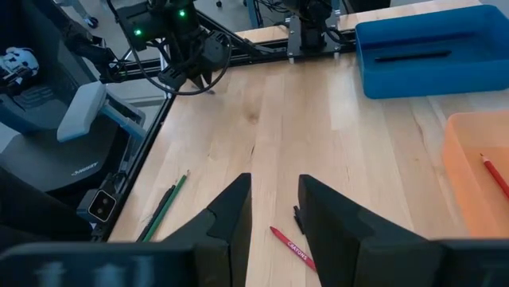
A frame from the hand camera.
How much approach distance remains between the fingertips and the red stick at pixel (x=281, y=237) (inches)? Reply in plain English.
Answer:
Something like 7.8 inches.
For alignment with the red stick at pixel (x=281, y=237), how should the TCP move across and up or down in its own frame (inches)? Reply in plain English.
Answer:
The gripper should go 1.1 inches to the right and 7.9 inches down.
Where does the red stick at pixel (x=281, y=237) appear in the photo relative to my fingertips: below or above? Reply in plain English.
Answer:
In the photo, the red stick at pixel (x=281, y=237) is below the fingertips.
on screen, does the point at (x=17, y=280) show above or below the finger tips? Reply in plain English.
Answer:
The point at (x=17, y=280) appears below the finger tips in the camera image.
